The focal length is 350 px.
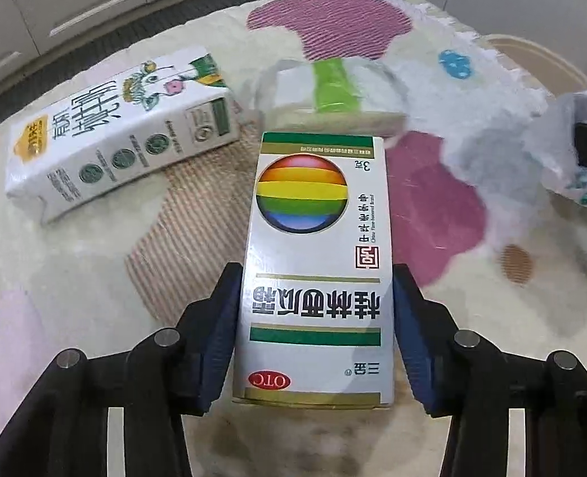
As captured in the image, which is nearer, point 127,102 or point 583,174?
point 583,174

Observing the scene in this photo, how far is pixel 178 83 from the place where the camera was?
5.45 inches

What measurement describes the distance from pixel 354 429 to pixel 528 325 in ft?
0.311

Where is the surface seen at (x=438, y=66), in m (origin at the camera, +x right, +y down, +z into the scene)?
(0.102, -0.119, 0.206)

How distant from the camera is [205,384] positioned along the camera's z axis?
7.6cm

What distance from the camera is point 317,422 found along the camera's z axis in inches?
4.77

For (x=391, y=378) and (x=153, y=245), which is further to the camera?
(x=153, y=245)

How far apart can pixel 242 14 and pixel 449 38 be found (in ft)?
0.550

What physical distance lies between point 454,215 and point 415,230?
24 millimetres

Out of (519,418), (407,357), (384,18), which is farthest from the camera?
(384,18)

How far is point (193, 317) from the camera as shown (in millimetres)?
94

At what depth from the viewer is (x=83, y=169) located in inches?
5.19

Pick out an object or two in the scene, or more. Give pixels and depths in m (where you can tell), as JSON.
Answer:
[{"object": "patterned tablecloth", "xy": [12, 329]}, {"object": "green band", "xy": [337, 93]}, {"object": "rainbow ball", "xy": [302, 194], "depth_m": 0.125}, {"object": "white milk carton", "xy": [119, 137], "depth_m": 0.130}]

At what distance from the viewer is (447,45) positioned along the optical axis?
0.217 meters

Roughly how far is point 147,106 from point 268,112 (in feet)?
0.180

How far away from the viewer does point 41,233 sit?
5.86 inches

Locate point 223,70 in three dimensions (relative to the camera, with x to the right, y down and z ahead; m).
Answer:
(-0.046, -0.105, 0.199)

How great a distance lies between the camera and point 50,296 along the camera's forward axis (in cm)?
13.7
